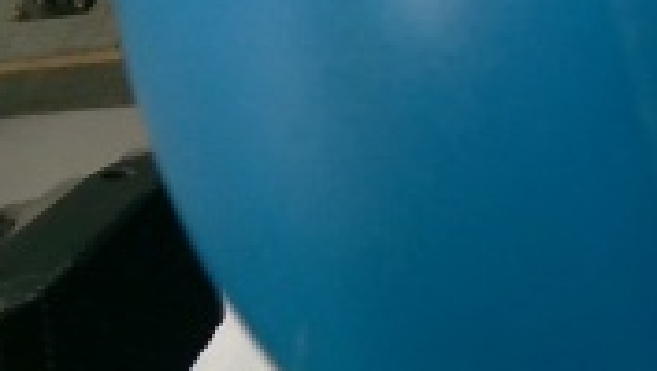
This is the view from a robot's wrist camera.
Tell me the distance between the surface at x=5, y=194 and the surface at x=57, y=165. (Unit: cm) 8.8 centimetres
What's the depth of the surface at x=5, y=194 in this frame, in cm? 137.9 centimetres
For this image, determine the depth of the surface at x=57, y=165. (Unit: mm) 1377 millimetres
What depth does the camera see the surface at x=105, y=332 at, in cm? 7.9 centimetres
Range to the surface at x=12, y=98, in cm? 153.6 centimetres
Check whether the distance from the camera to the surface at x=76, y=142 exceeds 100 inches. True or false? False
